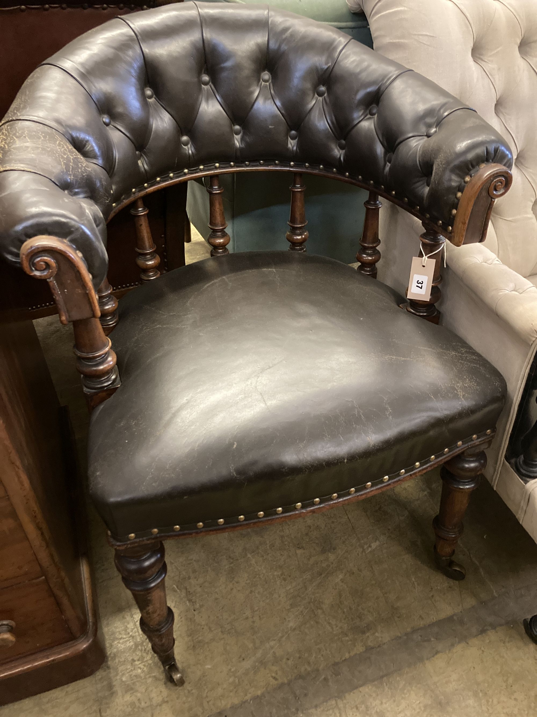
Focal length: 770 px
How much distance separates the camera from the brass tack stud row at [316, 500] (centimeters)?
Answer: 105.6 centimeters
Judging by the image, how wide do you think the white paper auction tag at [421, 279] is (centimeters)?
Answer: 3.5 centimeters
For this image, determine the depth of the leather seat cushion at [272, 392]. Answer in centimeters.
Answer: 103.6 centimeters
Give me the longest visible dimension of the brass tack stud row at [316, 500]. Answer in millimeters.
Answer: 558 millimeters
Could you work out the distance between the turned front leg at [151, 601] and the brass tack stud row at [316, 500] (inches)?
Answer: 11.0 inches
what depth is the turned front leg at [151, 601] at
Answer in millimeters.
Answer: 1091 millimeters
